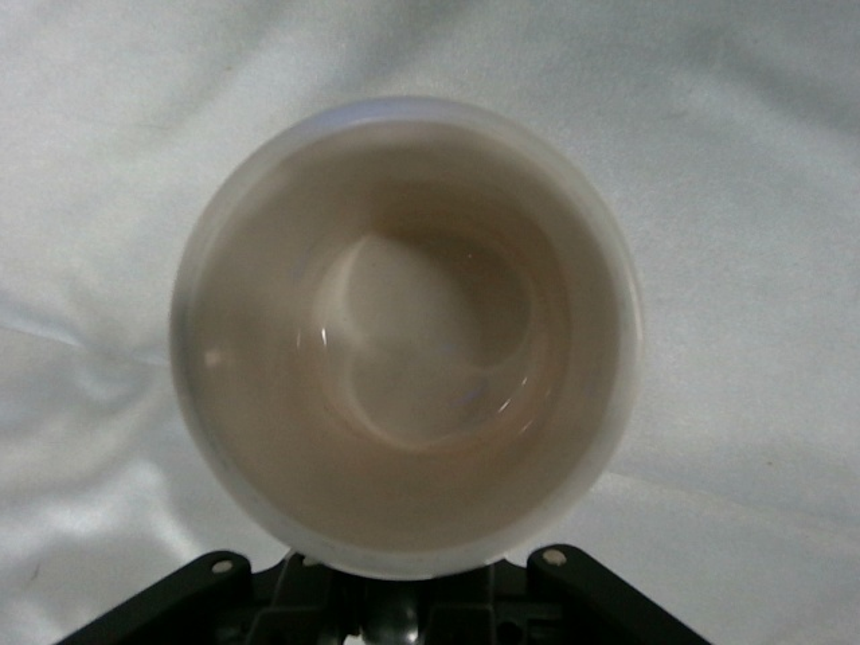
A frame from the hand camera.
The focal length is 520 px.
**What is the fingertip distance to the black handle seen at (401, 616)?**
Approximately 2.3 in

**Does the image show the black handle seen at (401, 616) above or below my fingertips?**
Below

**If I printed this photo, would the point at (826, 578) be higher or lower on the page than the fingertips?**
Lower

